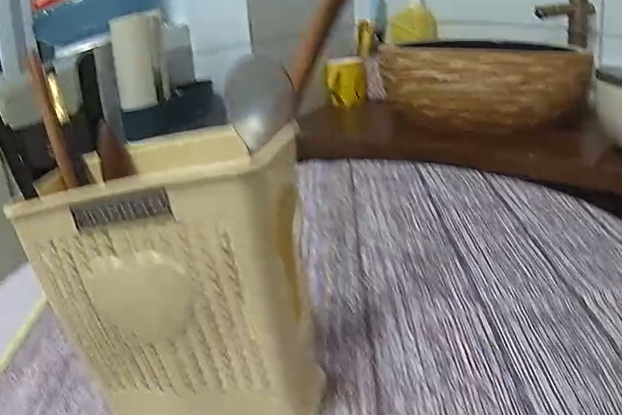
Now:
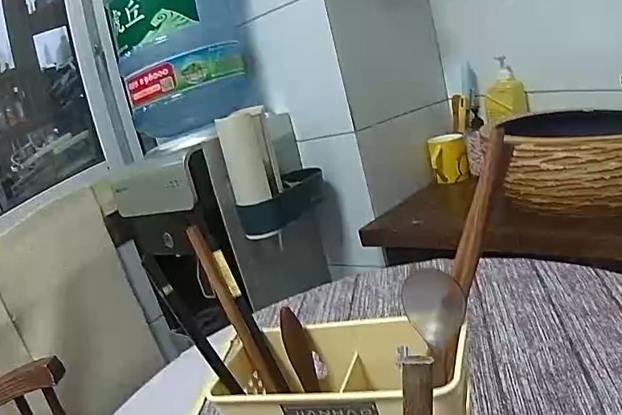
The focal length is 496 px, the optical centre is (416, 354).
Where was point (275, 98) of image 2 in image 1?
[177, 10]
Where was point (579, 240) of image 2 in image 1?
[471, 152]
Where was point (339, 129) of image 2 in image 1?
[236, 42]
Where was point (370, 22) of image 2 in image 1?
out of view
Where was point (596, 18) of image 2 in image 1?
out of view
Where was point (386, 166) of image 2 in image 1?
hidden
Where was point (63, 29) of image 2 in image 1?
out of view
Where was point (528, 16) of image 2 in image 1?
out of view
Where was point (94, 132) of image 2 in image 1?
out of view
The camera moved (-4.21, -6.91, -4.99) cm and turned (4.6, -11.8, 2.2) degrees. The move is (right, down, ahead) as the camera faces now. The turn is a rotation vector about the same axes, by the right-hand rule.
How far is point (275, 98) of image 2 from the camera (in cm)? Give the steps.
Same point in image 1: (177, 10)
Lens distortion: too large to triangulate
Depth by eye ~ 91.2 cm
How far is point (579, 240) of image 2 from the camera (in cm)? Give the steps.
Same point in image 1: (471, 152)
Lens distortion: too large to triangulate
Depth by eye ~ 71.5 cm
